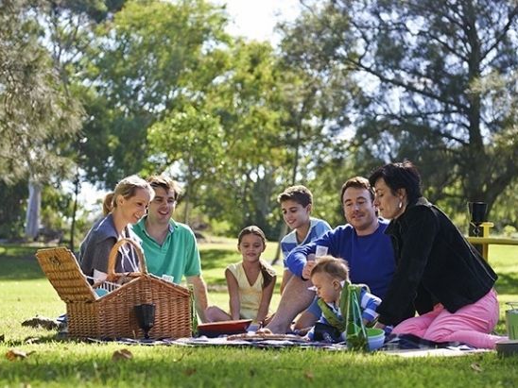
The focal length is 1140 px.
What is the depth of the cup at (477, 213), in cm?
1021.9
